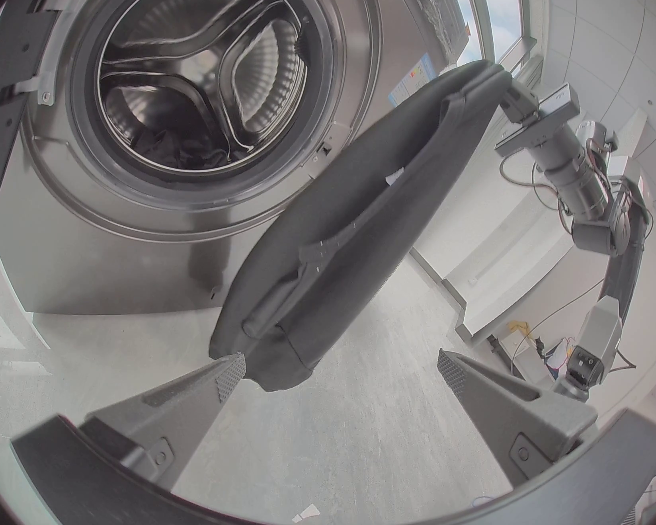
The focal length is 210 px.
Is the distance from the camera to pixel column 475, row 173 smaller than the distance from the camera to pixel column 395, row 285? Answer: no
What's the camera's distance to pixel column 279, row 287, in centimeters? Answer: Pixel column 279, row 287 has a depth from the camera of 20 centimetres.
Please report the distance between the lens and pixel column 336, row 429. (in centimeters) Answer: The picture puts pixel column 336, row 429 at a depth of 45 centimetres.
